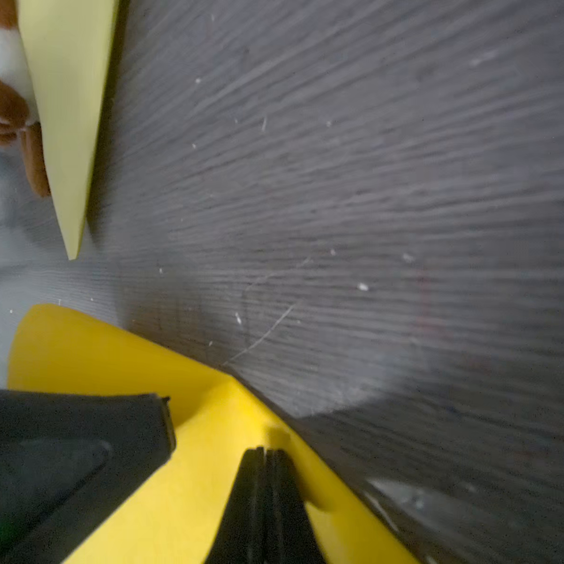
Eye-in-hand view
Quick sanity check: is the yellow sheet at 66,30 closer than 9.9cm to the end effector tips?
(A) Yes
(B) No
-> (B)
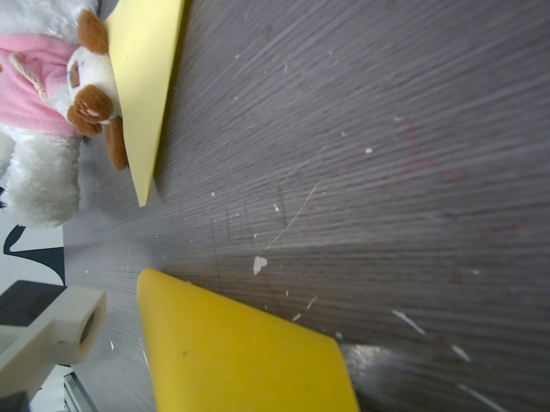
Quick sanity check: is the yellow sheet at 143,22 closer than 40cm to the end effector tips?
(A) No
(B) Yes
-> (B)
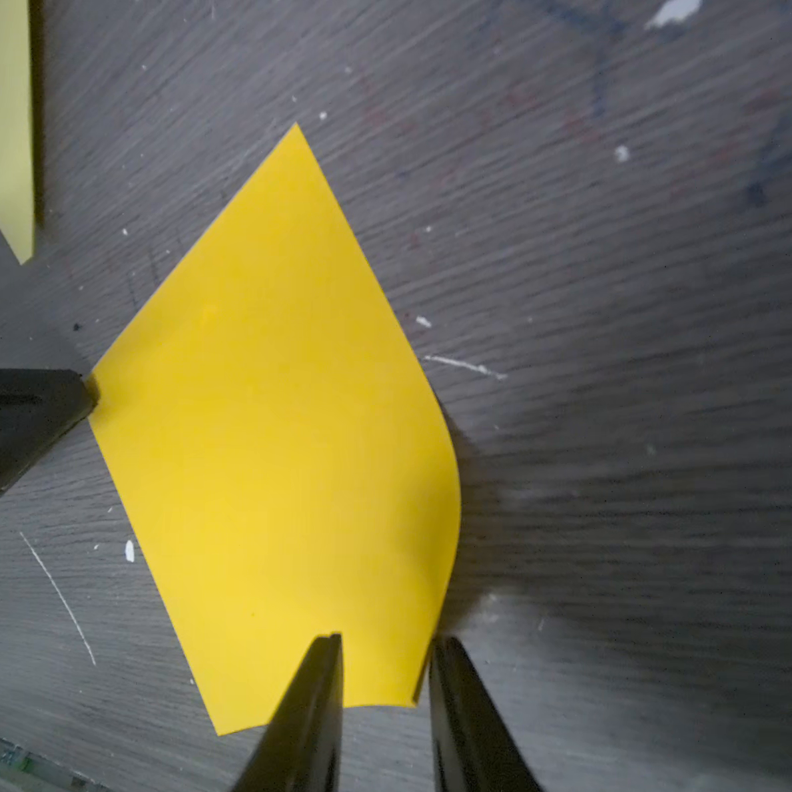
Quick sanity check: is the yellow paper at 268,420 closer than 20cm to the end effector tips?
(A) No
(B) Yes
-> (B)
